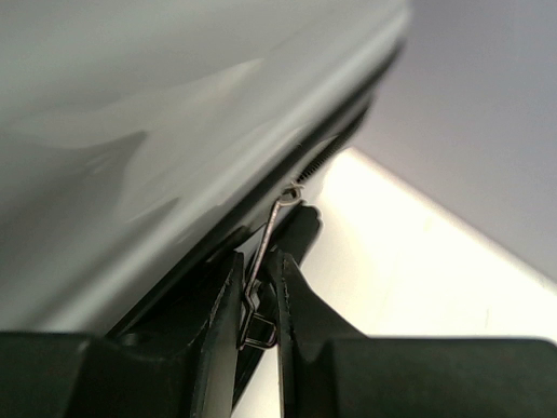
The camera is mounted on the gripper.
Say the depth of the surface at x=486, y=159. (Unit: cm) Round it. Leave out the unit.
31
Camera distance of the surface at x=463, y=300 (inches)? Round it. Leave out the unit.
11
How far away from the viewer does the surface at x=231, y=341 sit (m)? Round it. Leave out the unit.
0.11
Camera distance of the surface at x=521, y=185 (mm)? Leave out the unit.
301
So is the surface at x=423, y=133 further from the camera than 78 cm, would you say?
no
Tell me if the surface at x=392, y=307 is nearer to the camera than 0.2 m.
no
